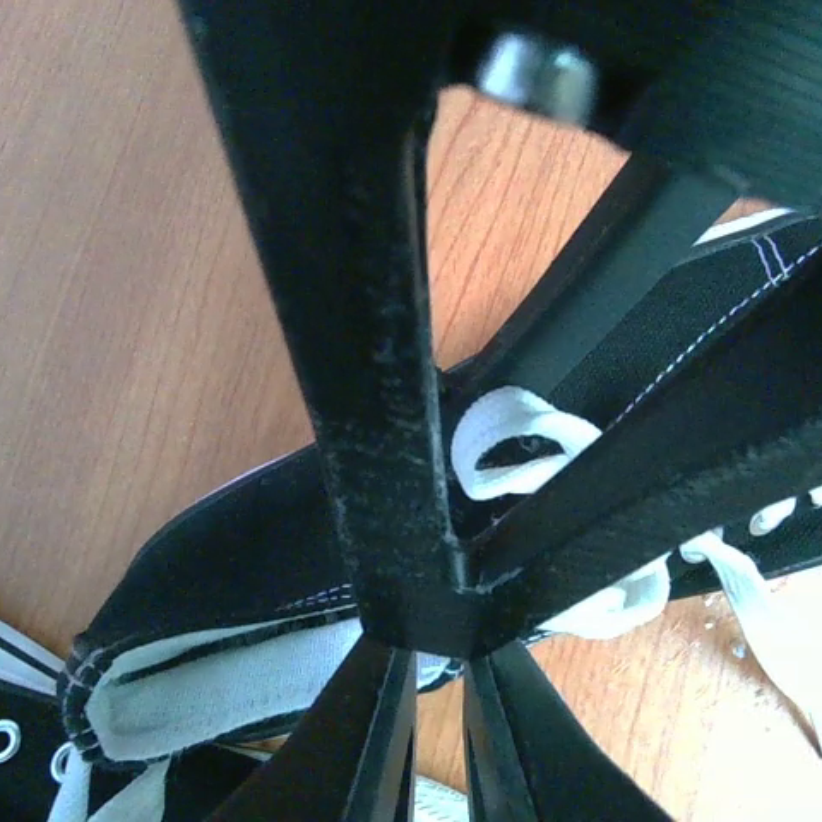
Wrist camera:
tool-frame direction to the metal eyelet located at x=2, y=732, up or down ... down
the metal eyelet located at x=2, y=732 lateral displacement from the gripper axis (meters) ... left 0.099
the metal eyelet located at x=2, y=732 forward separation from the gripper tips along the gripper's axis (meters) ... 0.034
